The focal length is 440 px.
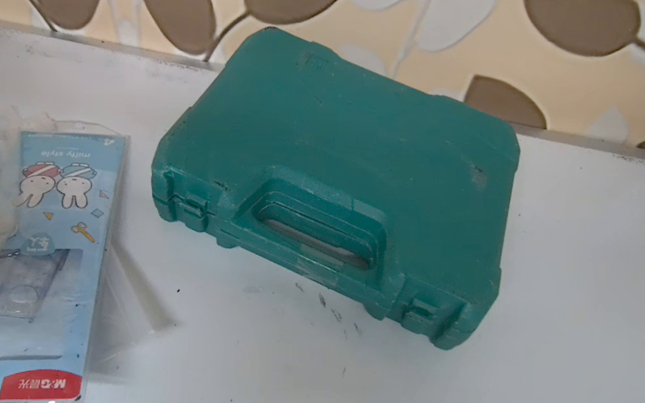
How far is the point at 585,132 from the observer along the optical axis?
0.514 meters

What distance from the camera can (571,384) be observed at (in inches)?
12.42

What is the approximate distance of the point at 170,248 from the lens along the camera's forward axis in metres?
0.310

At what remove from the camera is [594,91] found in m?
0.481

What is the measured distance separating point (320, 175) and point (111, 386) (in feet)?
0.605

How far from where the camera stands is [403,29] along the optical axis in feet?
1.470

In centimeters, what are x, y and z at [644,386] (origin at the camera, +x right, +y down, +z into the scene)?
(22.9, 12.6, 32.8)

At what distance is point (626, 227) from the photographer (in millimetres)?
421

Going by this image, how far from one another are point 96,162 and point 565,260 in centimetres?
39.1

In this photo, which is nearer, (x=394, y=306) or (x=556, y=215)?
(x=394, y=306)

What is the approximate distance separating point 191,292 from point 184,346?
37mm

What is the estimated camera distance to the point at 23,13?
43.2cm

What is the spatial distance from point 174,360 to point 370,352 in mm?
131

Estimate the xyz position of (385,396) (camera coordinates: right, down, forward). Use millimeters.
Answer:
(40, 119, 281)

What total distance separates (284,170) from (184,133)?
74 millimetres

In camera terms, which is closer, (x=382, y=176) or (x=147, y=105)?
(x=382, y=176)

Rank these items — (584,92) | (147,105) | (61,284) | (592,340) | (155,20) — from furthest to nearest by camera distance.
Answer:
(584,92)
(155,20)
(147,105)
(592,340)
(61,284)

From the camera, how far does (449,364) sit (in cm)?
30.4

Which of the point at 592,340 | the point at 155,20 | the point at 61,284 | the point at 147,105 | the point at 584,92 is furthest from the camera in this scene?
the point at 584,92

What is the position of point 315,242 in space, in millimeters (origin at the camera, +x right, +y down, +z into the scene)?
(-6, 28, 312)

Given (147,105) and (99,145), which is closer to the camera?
(99,145)

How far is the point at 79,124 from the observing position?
0.363 m

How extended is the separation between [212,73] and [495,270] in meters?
0.309
